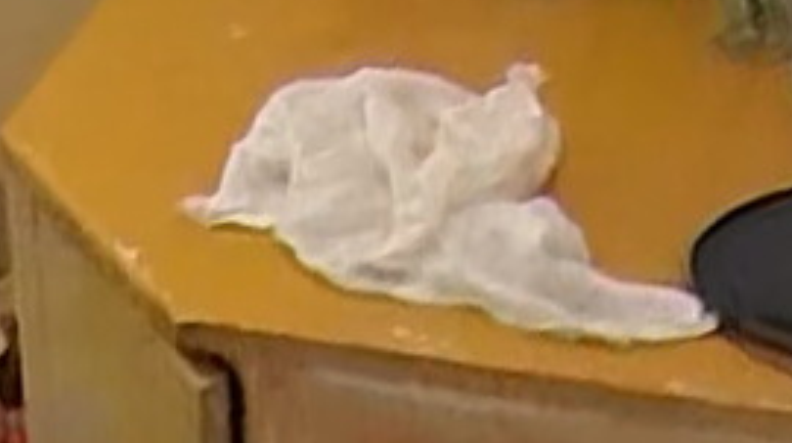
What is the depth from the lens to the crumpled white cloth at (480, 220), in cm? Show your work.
Edge pixels: (182, 203), (717, 320)
Physical size across the view: about 31.7 cm
Apparent size = sqrt((717 - 182)^2 + (320 - 203)^2) = 548 px
Focal length: about 1840 px
Distance = focal length * physical size / apparent size = 1840 * 31.7 / 548 = 106.4 cm
